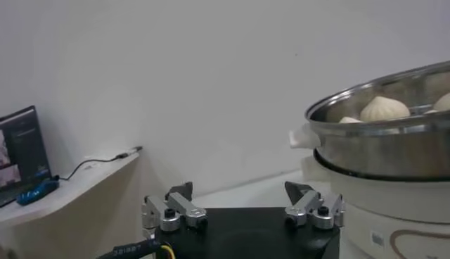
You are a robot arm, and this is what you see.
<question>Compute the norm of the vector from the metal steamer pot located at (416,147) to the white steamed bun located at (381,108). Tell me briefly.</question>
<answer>Roughly 19.2 cm.</answer>
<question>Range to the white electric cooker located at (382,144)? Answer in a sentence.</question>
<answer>I'd estimate 25.2 cm.</answer>
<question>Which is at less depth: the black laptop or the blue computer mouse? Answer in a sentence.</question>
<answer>It looks like the blue computer mouse is nearer.</answer>
